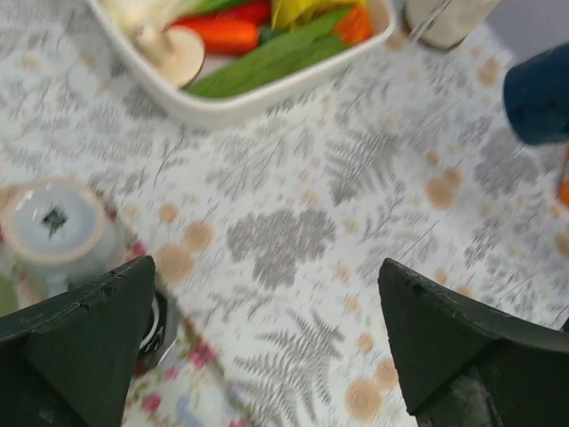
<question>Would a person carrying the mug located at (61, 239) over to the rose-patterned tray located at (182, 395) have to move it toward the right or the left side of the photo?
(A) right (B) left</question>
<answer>(A) right</answer>
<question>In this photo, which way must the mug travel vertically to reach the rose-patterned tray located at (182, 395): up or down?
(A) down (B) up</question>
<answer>(A) down</answer>
